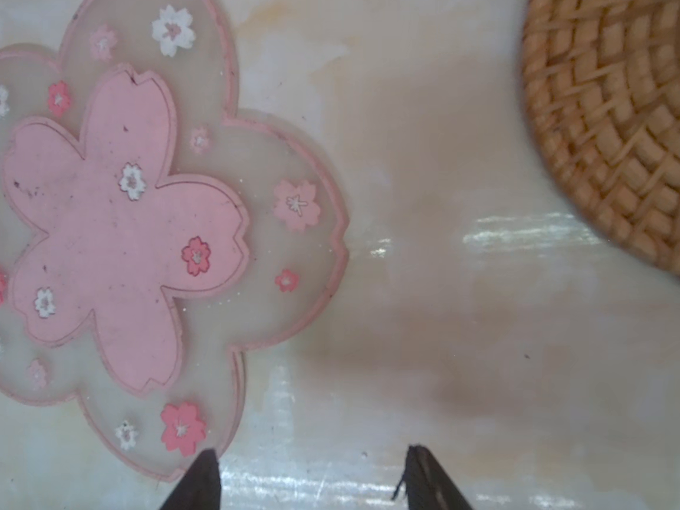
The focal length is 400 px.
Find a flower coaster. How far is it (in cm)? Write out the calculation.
Pixel: (158, 217)
Endpoints: (7, 48), (242, 402)
Span in the image = √((242 − 7)² + (402 − 48)²) = 425 px
Real span ≈ 14.1 cm
Depth = focal length × real span / span in the image = 400 × 14.1 / 425 = 13.3 cm
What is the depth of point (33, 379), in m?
0.150
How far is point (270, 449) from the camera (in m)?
0.127
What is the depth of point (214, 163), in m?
0.123
